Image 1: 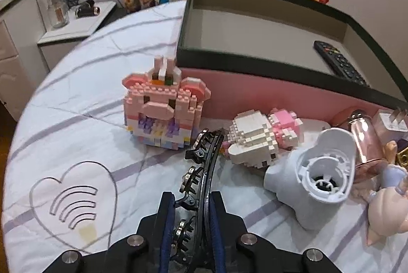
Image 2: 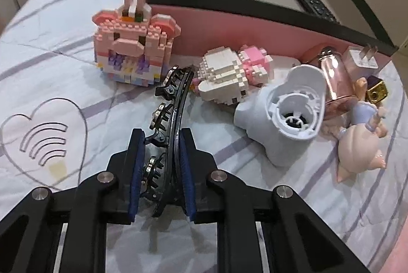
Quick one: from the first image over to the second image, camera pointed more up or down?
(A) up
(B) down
(B) down
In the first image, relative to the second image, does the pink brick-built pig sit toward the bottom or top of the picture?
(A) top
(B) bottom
(B) bottom
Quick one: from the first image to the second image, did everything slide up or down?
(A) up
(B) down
(A) up
